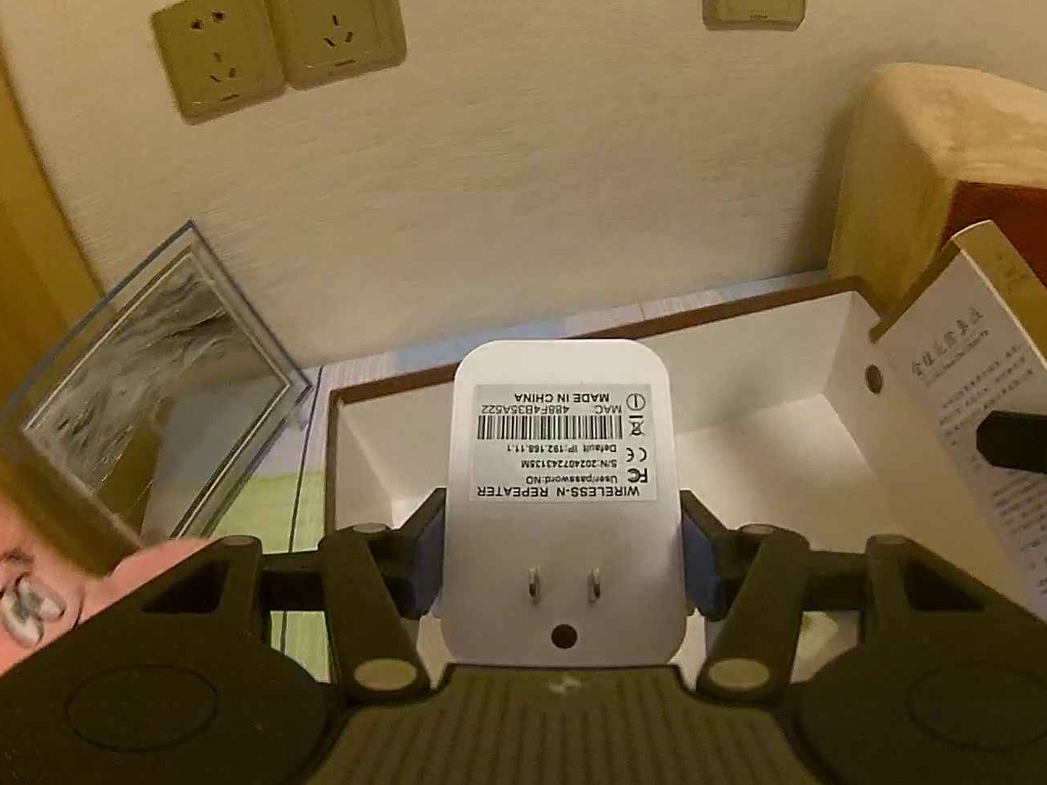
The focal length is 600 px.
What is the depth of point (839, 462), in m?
0.397
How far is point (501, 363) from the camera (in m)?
0.150
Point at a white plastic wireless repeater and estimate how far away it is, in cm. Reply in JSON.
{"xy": [563, 533], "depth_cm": 13.1}
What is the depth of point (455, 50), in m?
0.365
